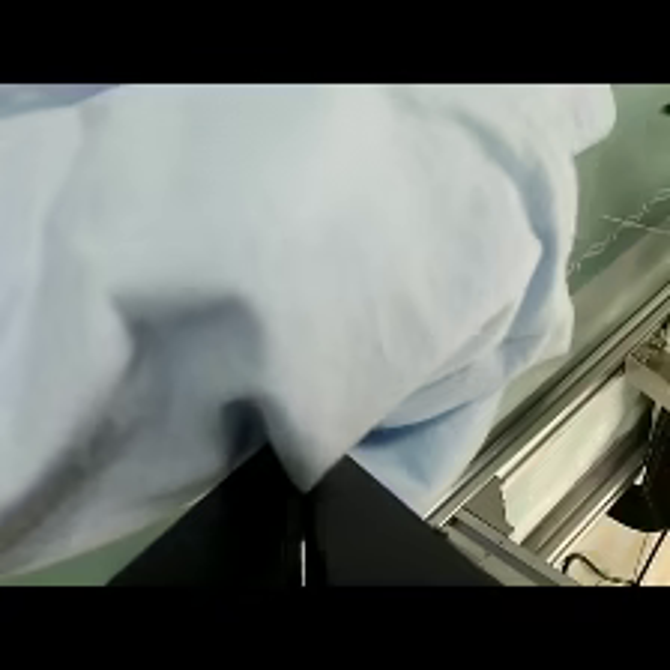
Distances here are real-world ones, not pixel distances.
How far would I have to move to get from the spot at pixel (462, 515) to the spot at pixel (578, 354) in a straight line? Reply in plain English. The straight-line distance between the spot at pixel (462, 515) and the spot at pixel (578, 354) is 12.0 centimeters.
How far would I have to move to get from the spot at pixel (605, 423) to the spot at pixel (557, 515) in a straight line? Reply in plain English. The straight-line distance between the spot at pixel (605, 423) and the spot at pixel (557, 515) is 7.2 centimeters.
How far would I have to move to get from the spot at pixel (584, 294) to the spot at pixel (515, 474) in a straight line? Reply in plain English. The straight-line distance between the spot at pixel (584, 294) and the spot at pixel (515, 474) is 11.3 centimeters.
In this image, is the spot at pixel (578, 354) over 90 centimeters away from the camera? no
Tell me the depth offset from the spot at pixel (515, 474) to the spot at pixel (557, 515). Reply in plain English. Compared with the spot at pixel (515, 474), the spot at pixel (557, 515) is farther from the lens by 6.9 centimeters.
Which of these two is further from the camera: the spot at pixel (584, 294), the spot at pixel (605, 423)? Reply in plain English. Given the spot at pixel (584, 294) and the spot at pixel (605, 423), the farther one from the lens is the spot at pixel (605, 423).
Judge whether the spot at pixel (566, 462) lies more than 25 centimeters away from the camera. yes
